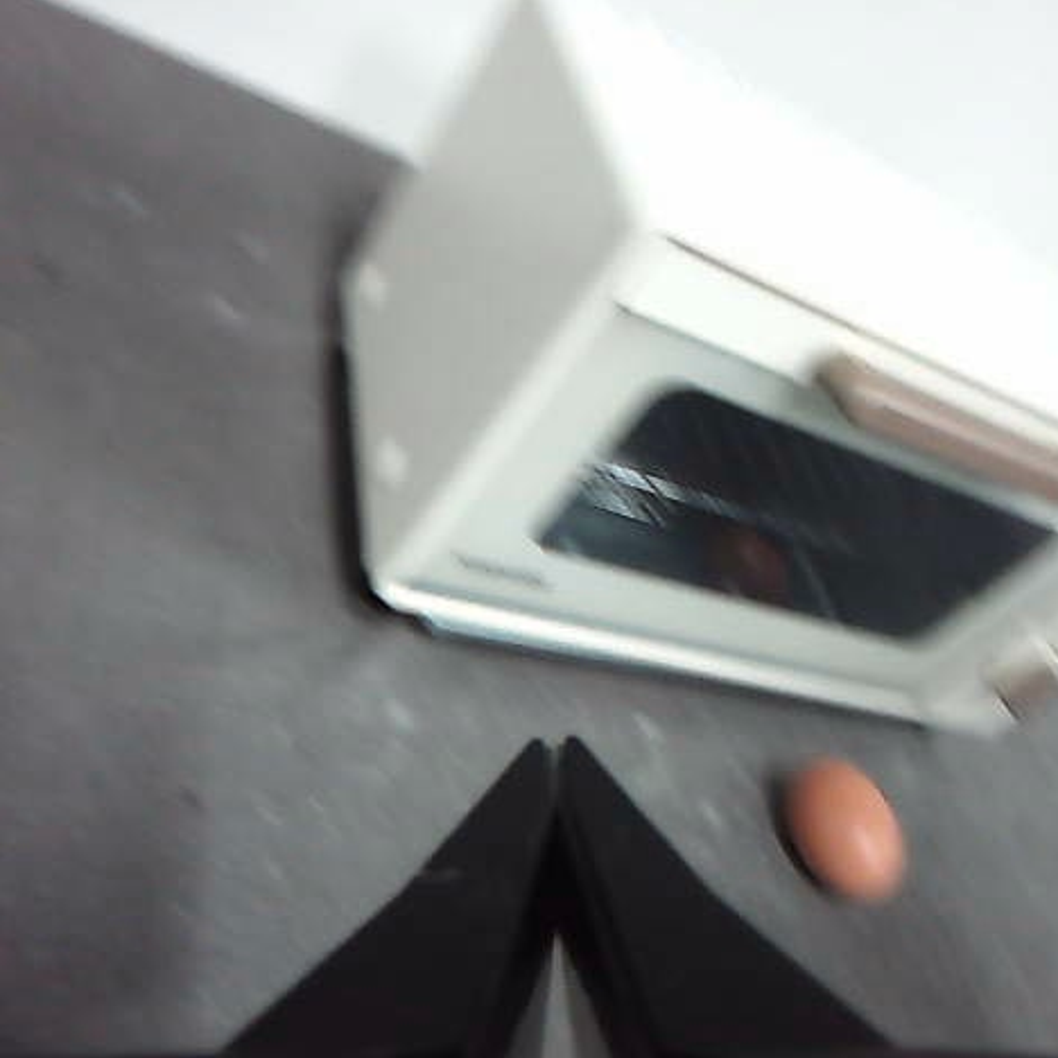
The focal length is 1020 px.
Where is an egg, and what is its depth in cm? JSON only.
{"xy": [844, 828], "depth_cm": 43.6}
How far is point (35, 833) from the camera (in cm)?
28.5
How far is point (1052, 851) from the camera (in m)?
0.568
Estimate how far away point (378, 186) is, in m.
0.673
